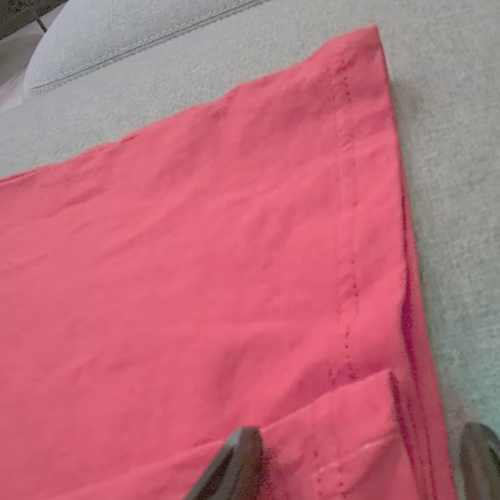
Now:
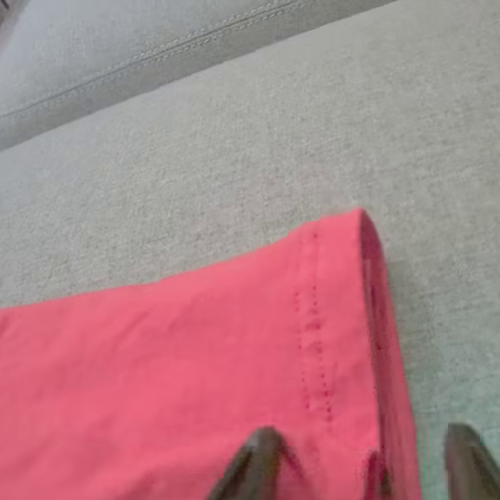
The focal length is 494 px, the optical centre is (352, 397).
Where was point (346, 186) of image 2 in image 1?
hidden
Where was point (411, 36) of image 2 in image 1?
out of view
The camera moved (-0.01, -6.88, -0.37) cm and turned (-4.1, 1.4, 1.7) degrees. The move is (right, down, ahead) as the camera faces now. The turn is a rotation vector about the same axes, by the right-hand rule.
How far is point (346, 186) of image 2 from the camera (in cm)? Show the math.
Same point in image 1: hidden, so can't triangulate
Depth by eye ~ 17.6 cm
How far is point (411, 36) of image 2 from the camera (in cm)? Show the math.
Same point in image 1: out of view, so can't triangulate
Depth by eye ~ 22.4 cm
